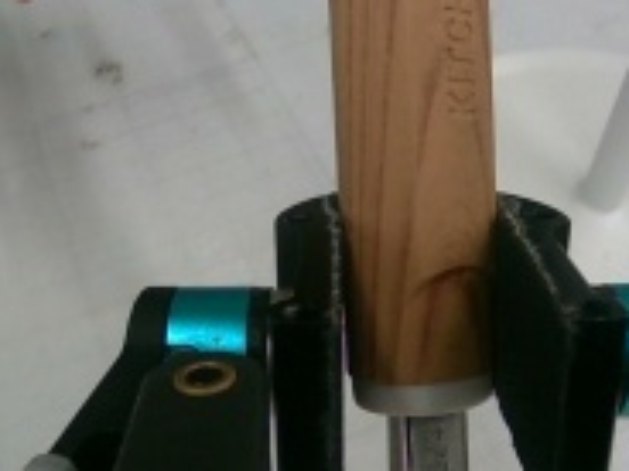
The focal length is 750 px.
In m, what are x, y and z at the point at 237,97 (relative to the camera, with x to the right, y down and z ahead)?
(-0.041, -0.075, 0.402)

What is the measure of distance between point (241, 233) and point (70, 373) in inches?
3.78

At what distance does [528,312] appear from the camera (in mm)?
83

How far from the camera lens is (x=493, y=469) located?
278 mm

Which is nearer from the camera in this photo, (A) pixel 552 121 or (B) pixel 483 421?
(B) pixel 483 421

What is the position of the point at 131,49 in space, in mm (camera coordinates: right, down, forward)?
(-104, -107, 428)

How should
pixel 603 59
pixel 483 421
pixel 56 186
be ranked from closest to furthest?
pixel 483 421, pixel 56 186, pixel 603 59

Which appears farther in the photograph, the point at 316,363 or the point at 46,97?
the point at 46,97

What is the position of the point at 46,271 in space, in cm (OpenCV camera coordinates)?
(-12.0, 1.6, 33.6)

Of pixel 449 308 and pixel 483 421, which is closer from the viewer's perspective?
pixel 449 308

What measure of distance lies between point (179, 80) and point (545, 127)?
197mm

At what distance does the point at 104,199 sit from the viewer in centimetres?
36.1

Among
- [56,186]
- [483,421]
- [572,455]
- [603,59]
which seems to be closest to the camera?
[572,455]

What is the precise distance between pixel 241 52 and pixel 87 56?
8.7 cm

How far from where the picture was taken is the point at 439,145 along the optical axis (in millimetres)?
92

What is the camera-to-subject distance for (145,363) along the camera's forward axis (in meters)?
0.080

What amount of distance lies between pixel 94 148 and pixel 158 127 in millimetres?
34

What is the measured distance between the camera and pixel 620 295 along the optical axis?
3.21 inches

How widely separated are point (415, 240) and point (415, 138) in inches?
0.50

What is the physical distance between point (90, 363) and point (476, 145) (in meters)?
0.251

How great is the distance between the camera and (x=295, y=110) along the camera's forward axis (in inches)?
15.56

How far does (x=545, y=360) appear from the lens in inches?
3.08

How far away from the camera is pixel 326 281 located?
84 mm
